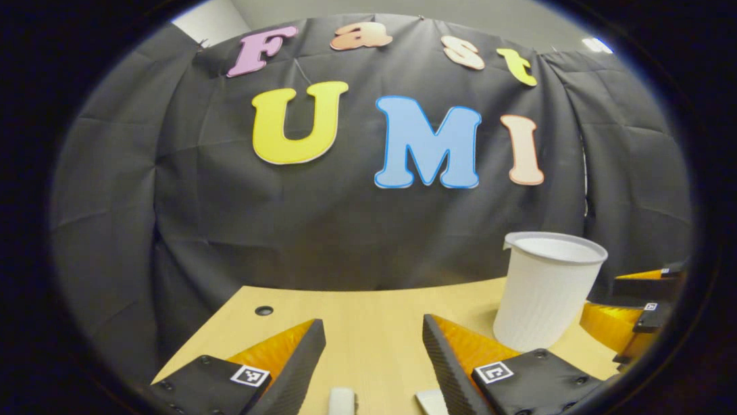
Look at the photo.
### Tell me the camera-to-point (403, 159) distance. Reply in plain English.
Point (403, 159) sits about 67.1 cm away.

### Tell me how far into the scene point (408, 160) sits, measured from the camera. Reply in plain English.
Maybe 67.3 cm.

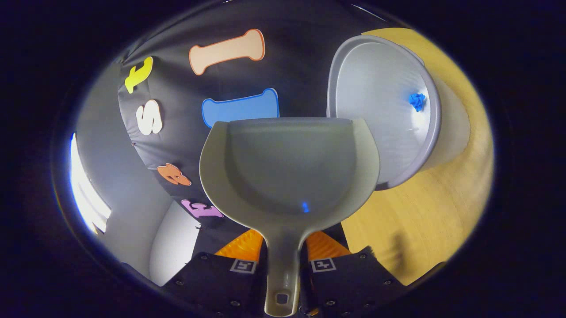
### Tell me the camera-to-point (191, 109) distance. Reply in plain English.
Point (191, 109) sits about 40.4 cm away.

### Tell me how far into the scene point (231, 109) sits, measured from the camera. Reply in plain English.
Maybe 41.5 cm.

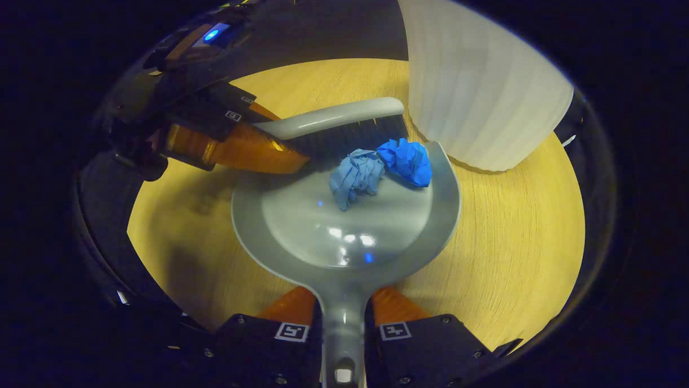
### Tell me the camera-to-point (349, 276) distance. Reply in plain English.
Point (349, 276) sits about 12.9 cm away.

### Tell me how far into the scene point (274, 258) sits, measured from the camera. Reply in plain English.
Maybe 12.8 cm.

